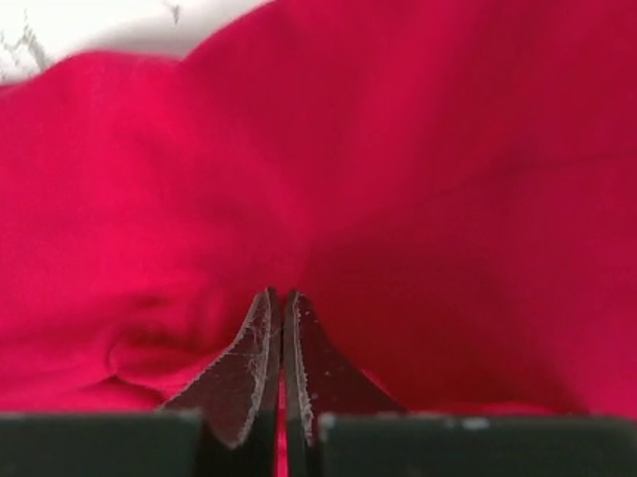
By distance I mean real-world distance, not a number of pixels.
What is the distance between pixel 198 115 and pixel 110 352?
9.0cm

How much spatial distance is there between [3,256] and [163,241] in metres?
0.074

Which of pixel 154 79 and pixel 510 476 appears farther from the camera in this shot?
pixel 154 79

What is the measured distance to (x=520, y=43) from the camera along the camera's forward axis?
5.37 inches

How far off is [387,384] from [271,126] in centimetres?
8.1

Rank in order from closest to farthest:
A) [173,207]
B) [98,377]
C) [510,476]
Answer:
[510,476] → [173,207] → [98,377]

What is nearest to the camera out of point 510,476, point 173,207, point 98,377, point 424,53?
point 510,476

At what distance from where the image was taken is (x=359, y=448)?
0.109 ft

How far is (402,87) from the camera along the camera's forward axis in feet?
0.467

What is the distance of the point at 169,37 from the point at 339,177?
0.069m

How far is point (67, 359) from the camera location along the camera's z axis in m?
0.198

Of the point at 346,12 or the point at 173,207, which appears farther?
the point at 173,207

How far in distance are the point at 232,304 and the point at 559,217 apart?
0.093 m

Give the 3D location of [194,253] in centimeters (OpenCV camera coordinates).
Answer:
(-3.6, 0.4, 16.8)

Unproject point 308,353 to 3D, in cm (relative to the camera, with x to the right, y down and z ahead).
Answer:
(-0.2, 2.0, 10.2)

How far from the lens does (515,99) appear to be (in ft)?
0.459

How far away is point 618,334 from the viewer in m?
0.148

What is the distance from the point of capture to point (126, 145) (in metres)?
0.159

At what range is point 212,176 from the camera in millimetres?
157

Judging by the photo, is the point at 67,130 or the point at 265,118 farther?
the point at 67,130

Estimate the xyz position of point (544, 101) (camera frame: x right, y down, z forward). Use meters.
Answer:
(0.054, -0.033, 0.139)

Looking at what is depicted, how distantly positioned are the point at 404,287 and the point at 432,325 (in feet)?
0.043

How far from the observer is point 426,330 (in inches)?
6.35
